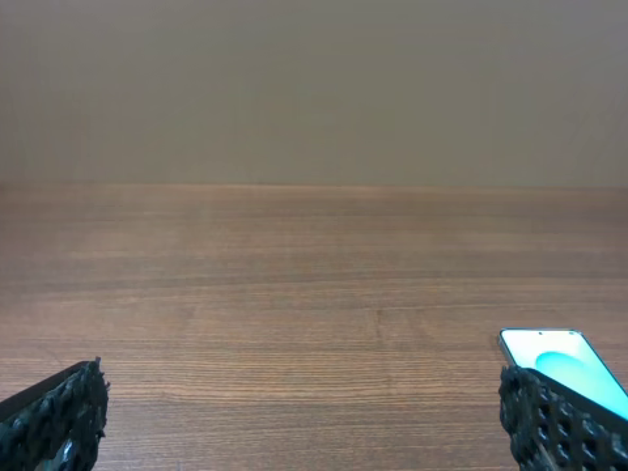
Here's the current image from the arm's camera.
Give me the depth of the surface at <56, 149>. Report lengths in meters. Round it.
Around 0.60 meters
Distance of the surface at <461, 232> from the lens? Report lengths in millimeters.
Around 520 millimeters
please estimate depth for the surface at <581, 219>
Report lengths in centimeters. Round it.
Around 56 centimeters
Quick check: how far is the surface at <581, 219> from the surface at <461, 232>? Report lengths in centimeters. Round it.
Around 18 centimeters
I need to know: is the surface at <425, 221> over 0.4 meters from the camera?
Yep
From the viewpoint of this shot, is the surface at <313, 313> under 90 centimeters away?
Yep
